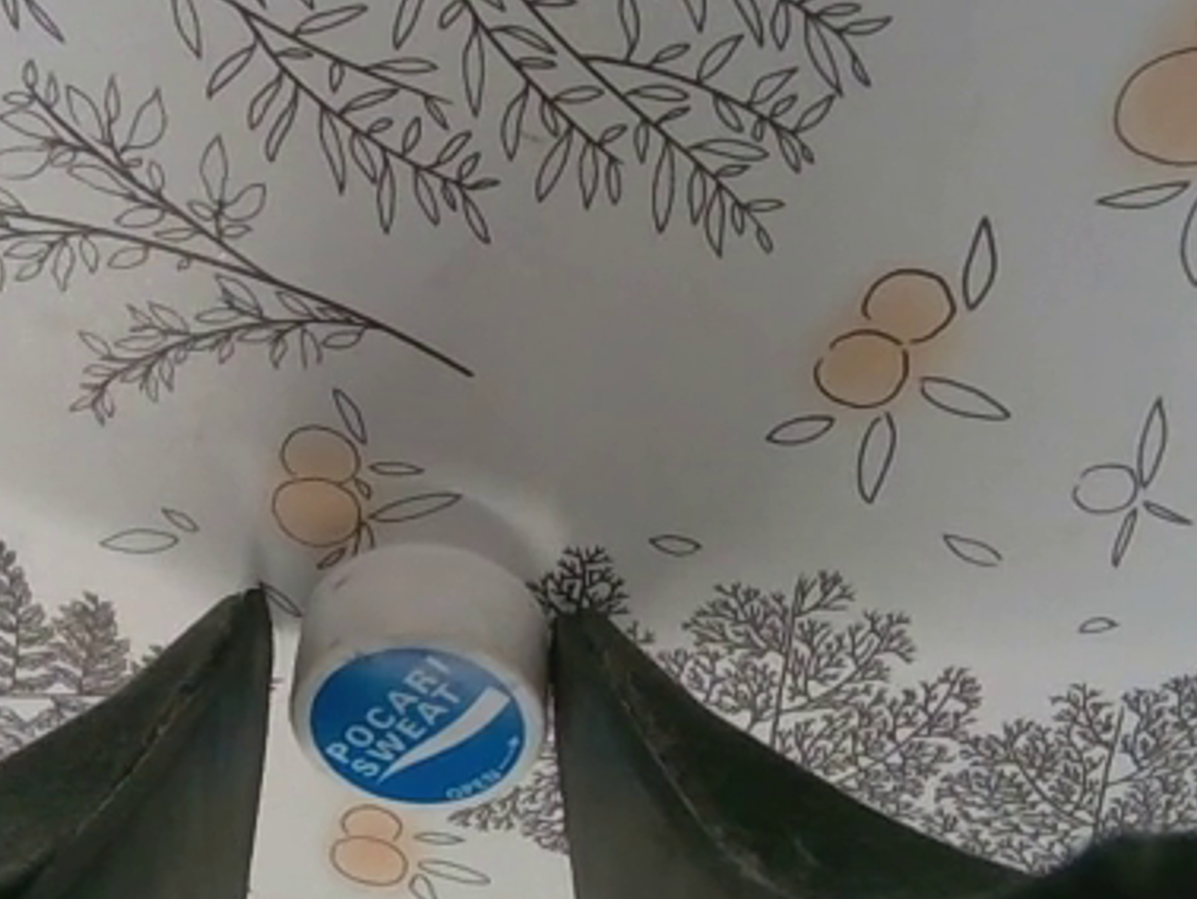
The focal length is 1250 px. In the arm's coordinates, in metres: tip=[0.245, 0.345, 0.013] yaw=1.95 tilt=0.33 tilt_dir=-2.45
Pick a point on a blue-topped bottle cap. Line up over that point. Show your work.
Blue-topped bottle cap: pixel (416, 697)
Going straight down, the gripper lands at: (406, 623)
Error right in the picture: about 0.003 m
Error up in the picture: about 0.002 m
Picture right, in the arm's axes = (cos(yaw), sin(yaw)) = (cos(1.95), sin(1.95)) = (-0.370, 0.929)
Picture up, in the arm's axes = (-sin(yaw), cos(yaw)) = (-0.929, -0.370)
Move = error right * picture right + error up * picture up = 0.003 * (-0.370, 0.929) + 0.002 * (-0.929, -0.370) = (-0.003, 0.002) m
Goal = tip + move = (0.245, 0.345) + (-0.003, 0.002) = (0.242, 0.347) m
Distance to move = sqrt((-0.003)^2 + 0.002^2) = 0.004 m
Lined up before moving (within 0.02 m)? 0.004 < 0.02, so yes
